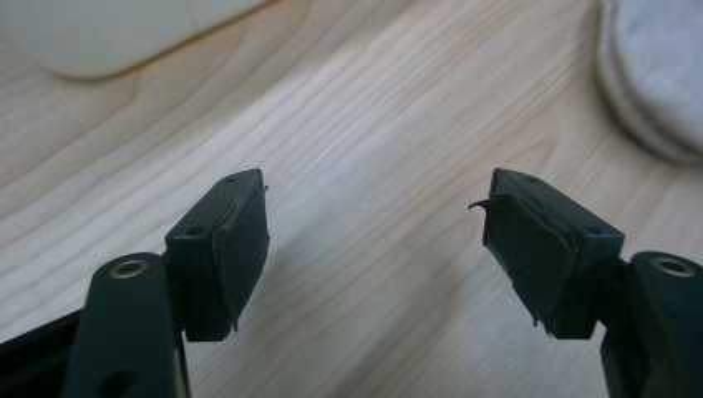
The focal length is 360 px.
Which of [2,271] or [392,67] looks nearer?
[2,271]

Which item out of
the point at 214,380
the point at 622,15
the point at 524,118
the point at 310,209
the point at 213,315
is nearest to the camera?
the point at 213,315

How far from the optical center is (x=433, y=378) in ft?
0.331

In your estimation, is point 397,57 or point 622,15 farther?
point 622,15

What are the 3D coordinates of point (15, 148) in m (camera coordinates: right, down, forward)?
(-0.118, -0.018, 0.126)

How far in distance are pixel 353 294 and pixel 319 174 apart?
0.043 metres

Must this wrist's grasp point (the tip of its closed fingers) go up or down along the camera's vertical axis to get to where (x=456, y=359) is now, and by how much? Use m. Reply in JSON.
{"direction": "down", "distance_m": 0.044}

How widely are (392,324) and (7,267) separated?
0.384ft

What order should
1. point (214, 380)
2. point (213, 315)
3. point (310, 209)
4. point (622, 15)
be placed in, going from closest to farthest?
point (213, 315)
point (214, 380)
point (310, 209)
point (622, 15)

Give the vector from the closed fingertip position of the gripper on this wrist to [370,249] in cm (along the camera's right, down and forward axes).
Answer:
(-0.4, 1.4, 0.5)

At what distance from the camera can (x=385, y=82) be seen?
5.88 inches

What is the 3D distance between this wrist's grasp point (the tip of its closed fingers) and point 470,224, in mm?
33

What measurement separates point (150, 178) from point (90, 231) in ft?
0.080

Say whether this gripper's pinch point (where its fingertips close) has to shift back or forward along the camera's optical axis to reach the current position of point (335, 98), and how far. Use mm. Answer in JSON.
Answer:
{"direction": "forward", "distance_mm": 32}

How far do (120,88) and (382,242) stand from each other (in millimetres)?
118

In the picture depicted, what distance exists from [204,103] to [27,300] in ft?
0.276

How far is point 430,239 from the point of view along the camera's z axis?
119mm

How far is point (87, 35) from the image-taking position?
5.23 inches

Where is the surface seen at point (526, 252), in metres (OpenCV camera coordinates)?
(0.038, 0.012, 0.078)

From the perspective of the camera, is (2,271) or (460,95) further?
(460,95)

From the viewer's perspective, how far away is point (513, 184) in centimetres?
8.6

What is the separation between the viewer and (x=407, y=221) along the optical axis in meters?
0.122

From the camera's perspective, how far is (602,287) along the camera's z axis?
6.5cm

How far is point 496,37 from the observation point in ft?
0.544

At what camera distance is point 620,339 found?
2.37 inches

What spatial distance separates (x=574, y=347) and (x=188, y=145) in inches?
5.64

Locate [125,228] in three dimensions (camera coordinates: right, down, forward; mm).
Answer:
(-73, 9, 115)
